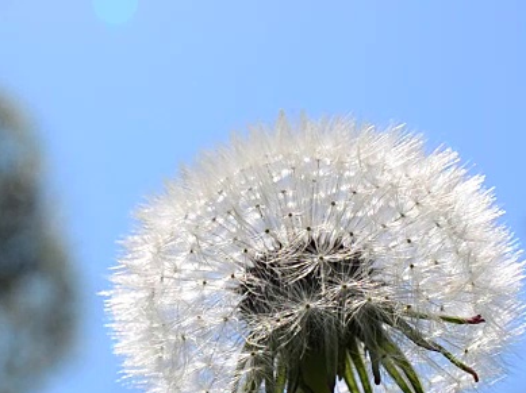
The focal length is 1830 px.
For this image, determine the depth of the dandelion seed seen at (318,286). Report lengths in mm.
191

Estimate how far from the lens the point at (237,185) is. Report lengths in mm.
202

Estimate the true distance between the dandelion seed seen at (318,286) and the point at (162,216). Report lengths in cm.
2.4

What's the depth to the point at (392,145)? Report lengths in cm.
20.3

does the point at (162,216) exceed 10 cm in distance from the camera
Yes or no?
Yes.

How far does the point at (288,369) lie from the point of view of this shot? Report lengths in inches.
7.3

